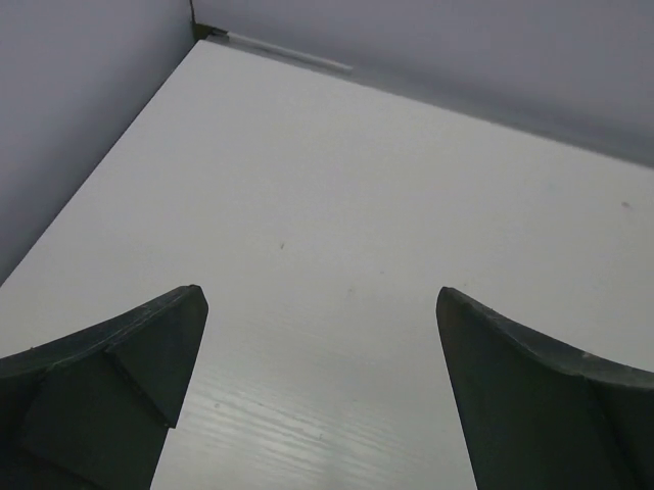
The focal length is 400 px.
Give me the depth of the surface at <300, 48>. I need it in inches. ~19.6 inches.
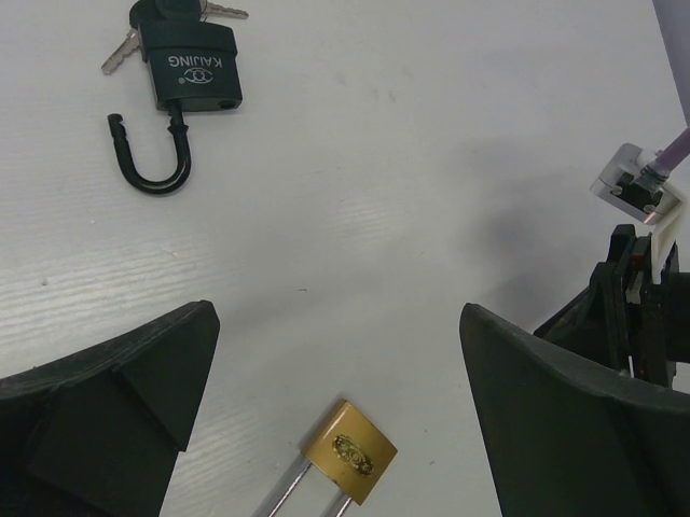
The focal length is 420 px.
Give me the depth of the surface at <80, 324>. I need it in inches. ~9.3 inches.
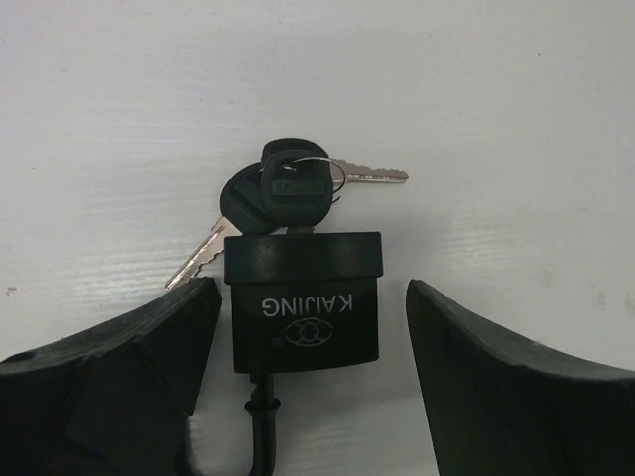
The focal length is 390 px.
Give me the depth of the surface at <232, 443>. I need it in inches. ~5.9 inches.
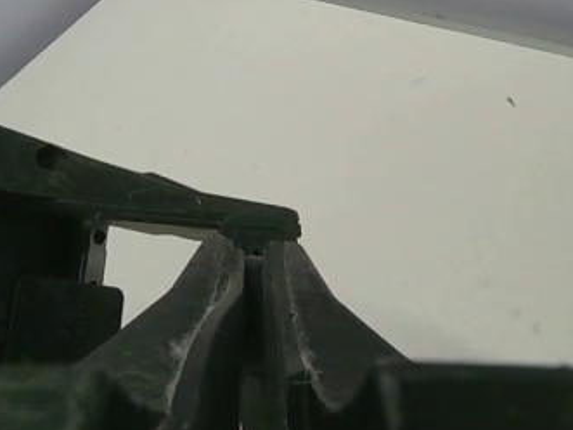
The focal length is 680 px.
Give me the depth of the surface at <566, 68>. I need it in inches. ~23.1 inches.
